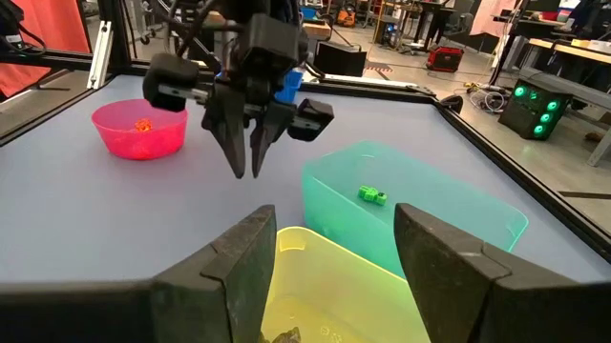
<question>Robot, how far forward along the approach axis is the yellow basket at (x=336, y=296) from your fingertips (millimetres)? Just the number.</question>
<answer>89</answer>
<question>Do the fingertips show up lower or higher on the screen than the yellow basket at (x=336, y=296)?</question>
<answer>higher</answer>
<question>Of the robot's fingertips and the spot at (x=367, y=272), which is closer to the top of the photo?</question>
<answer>the robot's fingertips</answer>
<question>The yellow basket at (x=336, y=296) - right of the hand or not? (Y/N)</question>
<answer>Y</answer>
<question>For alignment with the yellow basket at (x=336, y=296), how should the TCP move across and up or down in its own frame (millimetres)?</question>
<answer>right 13, down 116</answer>
